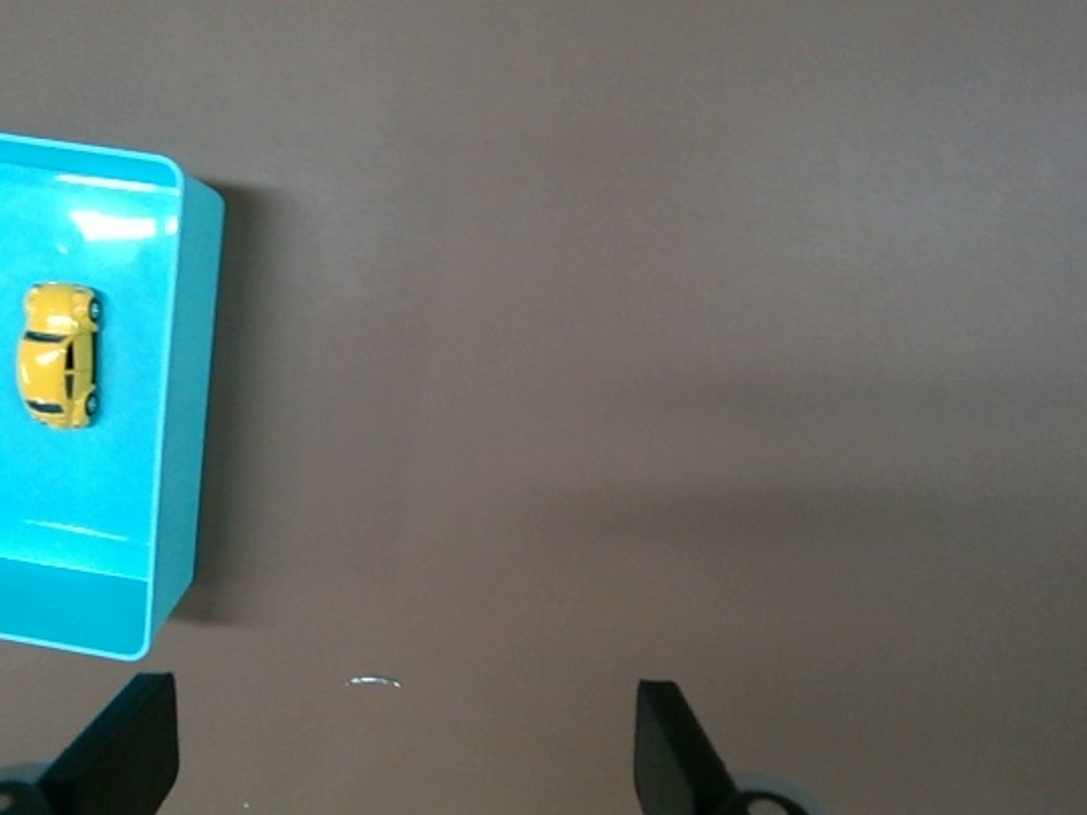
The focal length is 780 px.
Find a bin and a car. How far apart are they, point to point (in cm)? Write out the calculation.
Bin: pixel (180, 423), depth ≈ 51.0 cm
Car: pixel (63, 353), depth ≈ 54.3 cm
Gap across the image ≈ 10.6 cm
Depth gap = 54.3 − 51.0 = 3.3 cm
Straight-line distance = √(gap across the image² + depth gap²) = √(10.6² + 3.3²) = 11.1 cm
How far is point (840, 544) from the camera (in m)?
0.58
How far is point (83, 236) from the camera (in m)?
0.56
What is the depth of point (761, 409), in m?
0.56
